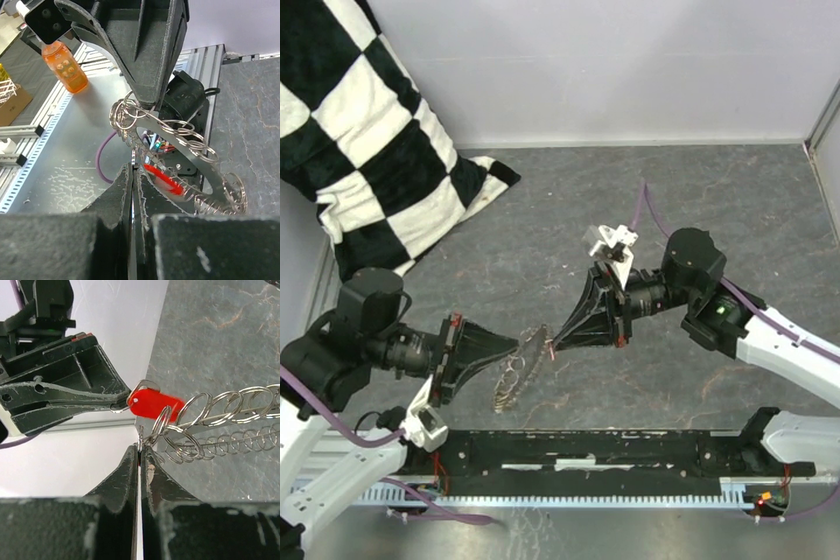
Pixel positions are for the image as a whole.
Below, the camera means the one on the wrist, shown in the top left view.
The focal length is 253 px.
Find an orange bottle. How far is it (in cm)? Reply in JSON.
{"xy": [63, 61], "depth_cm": 74.0}
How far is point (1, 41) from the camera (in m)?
3.93
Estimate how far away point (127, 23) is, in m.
0.18
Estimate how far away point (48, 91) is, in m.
2.58
